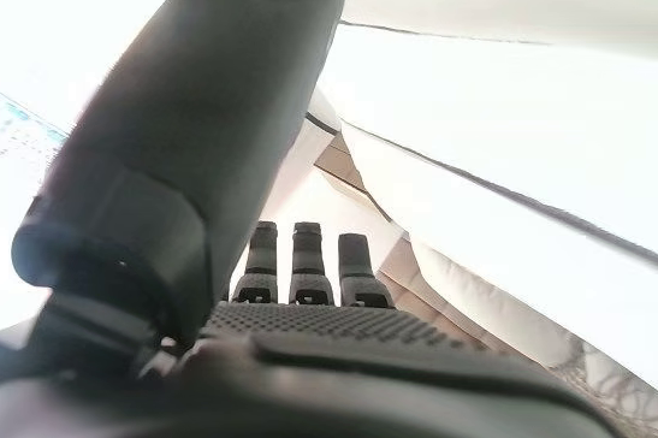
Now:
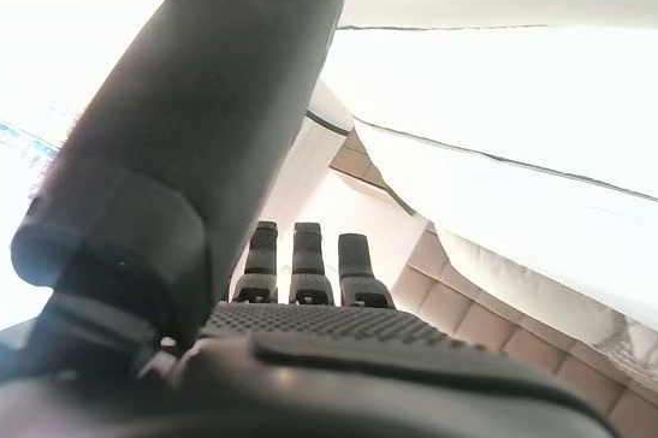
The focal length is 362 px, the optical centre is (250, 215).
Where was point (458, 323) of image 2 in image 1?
hidden
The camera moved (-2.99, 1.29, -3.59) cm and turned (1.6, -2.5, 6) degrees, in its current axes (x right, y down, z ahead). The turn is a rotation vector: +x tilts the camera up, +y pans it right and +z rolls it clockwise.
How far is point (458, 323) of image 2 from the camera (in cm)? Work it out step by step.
In image 1: hidden, so can't triangulate
Depth by eye ≈ 194.9 cm
